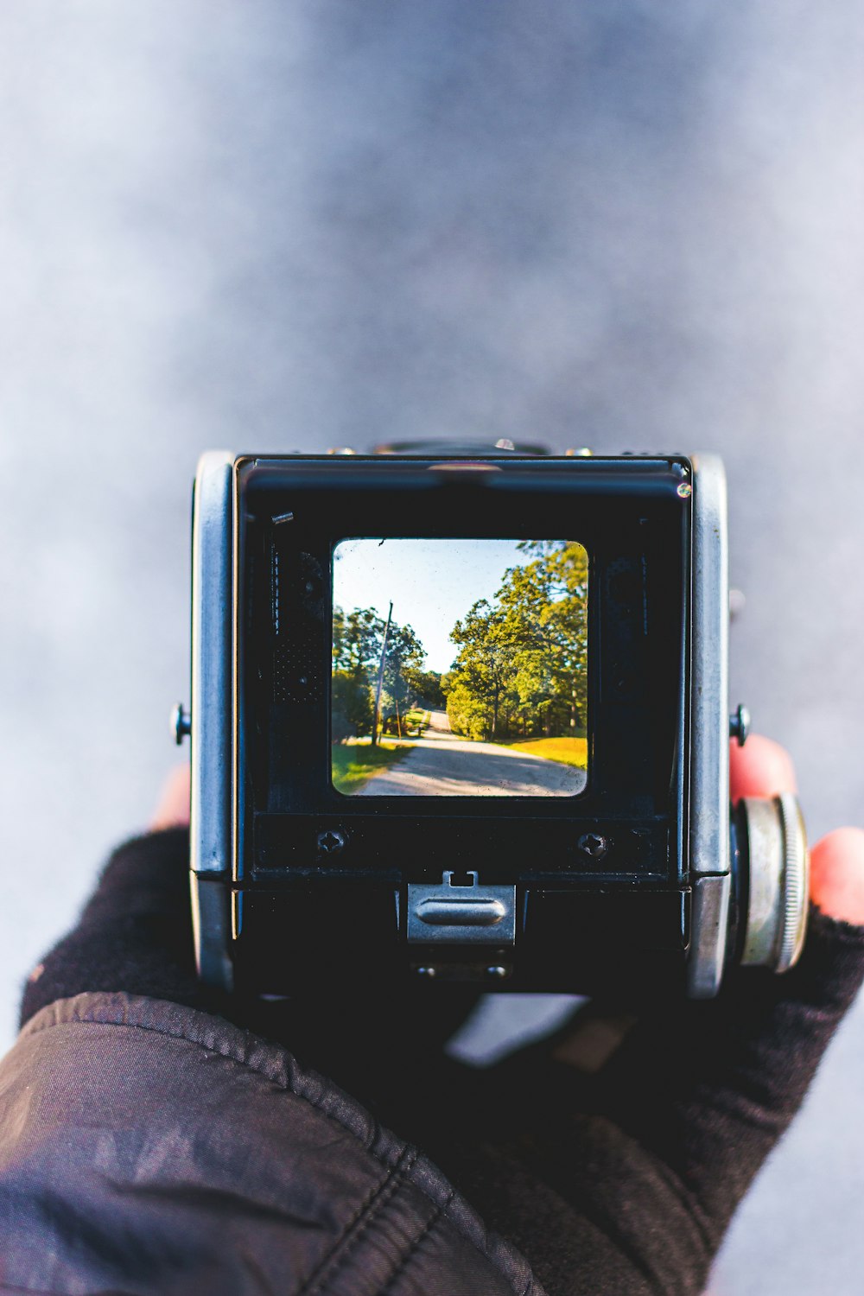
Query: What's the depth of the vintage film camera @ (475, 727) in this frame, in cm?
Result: approximately 22.9 centimetres
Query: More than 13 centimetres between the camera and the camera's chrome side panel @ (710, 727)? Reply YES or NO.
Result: YES
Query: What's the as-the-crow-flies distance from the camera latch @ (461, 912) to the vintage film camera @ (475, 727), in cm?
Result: approximately 2.9 centimetres
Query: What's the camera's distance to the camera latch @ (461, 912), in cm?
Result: approximately 22.8 centimetres
